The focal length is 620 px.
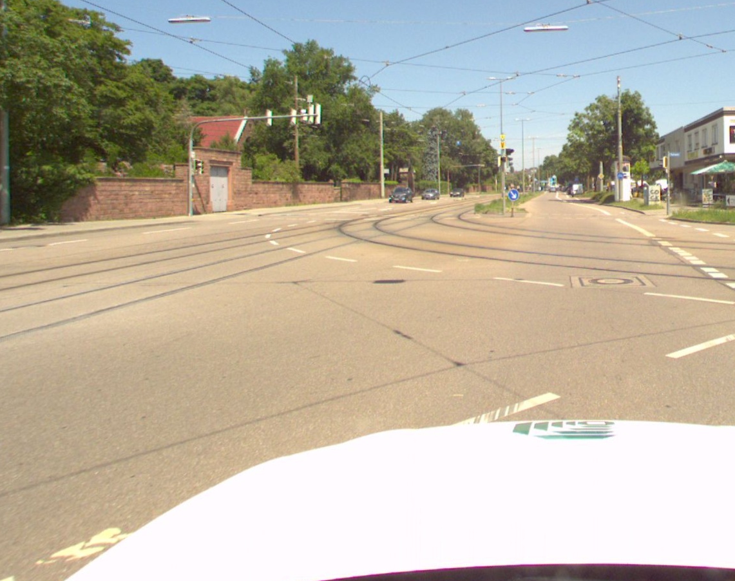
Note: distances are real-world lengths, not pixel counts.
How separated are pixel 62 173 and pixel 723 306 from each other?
29027 millimetres

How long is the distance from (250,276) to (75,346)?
3.85 m

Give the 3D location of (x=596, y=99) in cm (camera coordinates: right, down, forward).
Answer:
(2180, -1792, 5580)

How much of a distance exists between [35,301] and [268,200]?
39622mm

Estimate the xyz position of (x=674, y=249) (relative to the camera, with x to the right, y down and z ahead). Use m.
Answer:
(6.91, -0.77, 13.08)

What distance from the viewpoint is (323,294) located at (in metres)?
9.18

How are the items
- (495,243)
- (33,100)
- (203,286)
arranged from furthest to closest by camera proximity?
(33,100) > (495,243) > (203,286)

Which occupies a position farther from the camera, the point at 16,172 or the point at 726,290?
the point at 16,172

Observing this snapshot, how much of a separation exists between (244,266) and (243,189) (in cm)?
3338

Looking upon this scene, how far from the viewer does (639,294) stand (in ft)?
25.6

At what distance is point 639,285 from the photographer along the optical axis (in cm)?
841

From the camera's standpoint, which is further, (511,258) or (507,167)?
(507,167)

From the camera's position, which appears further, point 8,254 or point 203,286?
point 8,254

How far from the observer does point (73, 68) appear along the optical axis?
29.5 metres

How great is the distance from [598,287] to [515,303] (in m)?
1.60

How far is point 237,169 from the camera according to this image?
44650 mm

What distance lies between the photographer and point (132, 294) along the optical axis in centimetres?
1040

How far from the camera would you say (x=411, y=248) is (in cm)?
1579

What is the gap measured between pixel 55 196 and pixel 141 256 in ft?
54.3

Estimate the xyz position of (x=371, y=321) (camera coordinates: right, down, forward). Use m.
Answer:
(0.11, 0.31, 7.06)

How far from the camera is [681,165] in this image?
5344 cm

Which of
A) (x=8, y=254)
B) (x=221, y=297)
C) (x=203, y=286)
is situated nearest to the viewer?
(x=221, y=297)

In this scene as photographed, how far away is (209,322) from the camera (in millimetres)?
7738
